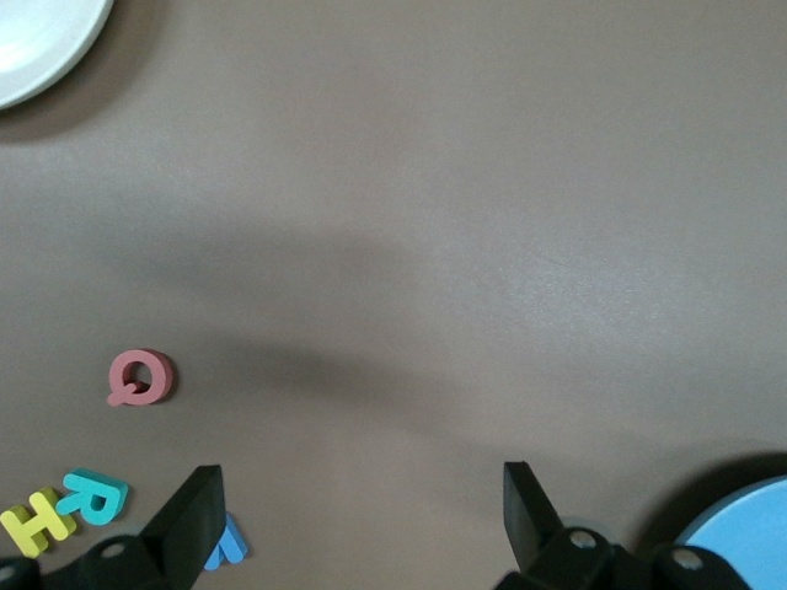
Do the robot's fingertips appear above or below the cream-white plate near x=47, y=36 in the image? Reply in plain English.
In the image, the robot's fingertips are below the cream-white plate near x=47, y=36.
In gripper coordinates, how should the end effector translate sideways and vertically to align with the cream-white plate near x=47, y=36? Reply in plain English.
It's 17.8 centimetres to the left and 18.9 centimetres up.
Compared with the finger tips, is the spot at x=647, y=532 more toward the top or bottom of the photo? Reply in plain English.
The spot at x=647, y=532 is nearer the bottom of the photo than the finger tips.
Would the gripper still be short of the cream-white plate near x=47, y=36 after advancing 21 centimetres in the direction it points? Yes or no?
No
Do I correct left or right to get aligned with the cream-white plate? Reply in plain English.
That's left.
